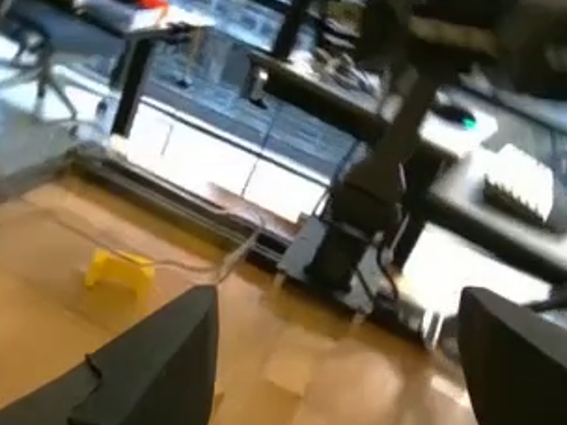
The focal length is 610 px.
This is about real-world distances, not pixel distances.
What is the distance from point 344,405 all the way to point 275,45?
894 millimetres

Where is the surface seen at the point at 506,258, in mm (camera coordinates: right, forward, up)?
(402, 1088, -83)

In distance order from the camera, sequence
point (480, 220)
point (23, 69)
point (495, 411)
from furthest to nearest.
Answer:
point (23, 69), point (480, 220), point (495, 411)

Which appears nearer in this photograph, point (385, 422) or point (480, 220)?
point (385, 422)

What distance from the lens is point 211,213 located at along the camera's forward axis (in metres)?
0.821

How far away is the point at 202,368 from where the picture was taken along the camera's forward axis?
0.325 ft

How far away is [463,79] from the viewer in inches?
17.83

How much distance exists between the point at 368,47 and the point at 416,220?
2.430 ft

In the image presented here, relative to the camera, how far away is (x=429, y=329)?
0.734 metres

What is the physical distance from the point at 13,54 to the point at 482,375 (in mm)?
3831

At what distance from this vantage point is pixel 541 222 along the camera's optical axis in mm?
1181

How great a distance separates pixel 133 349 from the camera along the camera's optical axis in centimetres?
7.9

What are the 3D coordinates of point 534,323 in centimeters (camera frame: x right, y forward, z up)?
(3.7, 8.9, -1.7)

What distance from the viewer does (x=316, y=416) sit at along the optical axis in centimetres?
56.9

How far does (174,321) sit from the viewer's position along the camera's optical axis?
0.295ft

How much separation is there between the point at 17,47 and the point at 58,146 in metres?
2.776

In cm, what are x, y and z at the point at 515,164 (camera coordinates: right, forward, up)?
(56.2, 146.0, 11.4)

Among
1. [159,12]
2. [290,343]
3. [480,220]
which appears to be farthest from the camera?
[159,12]

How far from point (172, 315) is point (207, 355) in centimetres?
1.4

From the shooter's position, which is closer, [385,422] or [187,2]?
[385,422]

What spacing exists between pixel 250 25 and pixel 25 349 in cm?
321.9

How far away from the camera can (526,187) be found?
4.317ft

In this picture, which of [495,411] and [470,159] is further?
[470,159]
